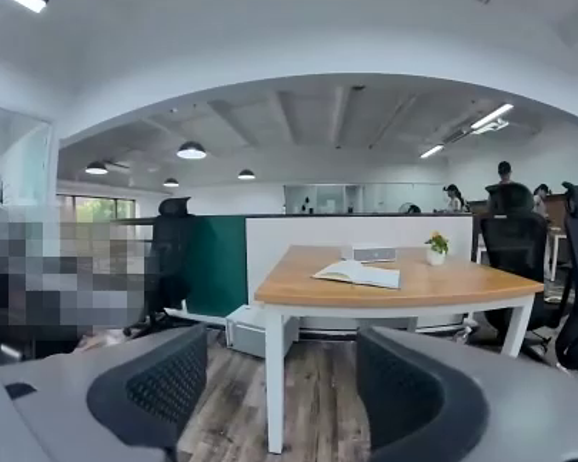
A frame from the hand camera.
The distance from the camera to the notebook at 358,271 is 79.1 centimeters.
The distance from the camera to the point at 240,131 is 533.5 centimeters.
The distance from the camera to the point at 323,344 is 159.9 centimeters.
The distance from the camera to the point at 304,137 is 615.2 centimeters.
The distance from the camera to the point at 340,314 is 60.0 centimeters.
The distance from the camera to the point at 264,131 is 568.7 centimeters.
